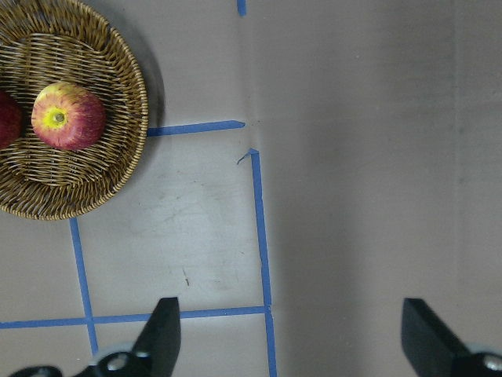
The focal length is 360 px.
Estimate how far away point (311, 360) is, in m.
0.47
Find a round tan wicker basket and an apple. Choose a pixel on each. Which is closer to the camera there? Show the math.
Round tan wicker basket: pixel (52, 39), depth ≈ 41.9 cm
Apple: pixel (68, 115), depth ≈ 37.0 cm
Comparison: 37.0 < 41.9
Closer: apple
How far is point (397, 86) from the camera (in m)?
0.42
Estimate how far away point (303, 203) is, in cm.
44.3
